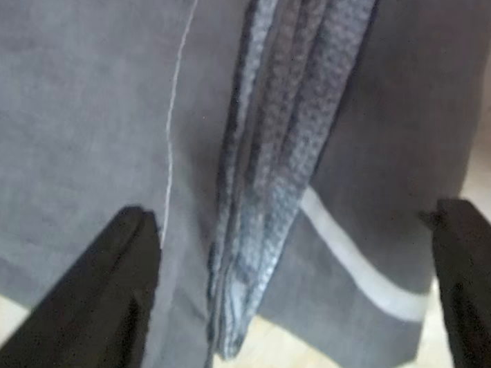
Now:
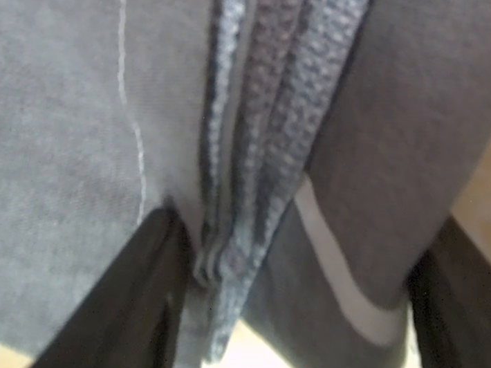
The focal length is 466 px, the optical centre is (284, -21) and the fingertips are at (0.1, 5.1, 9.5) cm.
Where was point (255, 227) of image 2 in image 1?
[265, 240]
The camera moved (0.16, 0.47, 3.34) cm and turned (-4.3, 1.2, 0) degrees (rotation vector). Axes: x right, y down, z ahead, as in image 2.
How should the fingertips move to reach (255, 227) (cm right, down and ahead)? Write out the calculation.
In image 1: (265, 240)
Lens distortion: small, but non-square pixels can throw off triangulation
Estimated depth ~ 8.6 cm
Right of the camera ~ -0.5 cm
Down from the camera ~ 4.3 cm
From the fingertips = (right, down, depth) - fingertips = (-0.5, 4.3, 8.6) - (0.1, 5.1, 9.5) = (-0.6, -0.8, -0.9) cm
Would closing now pinch that exact spot? maybe
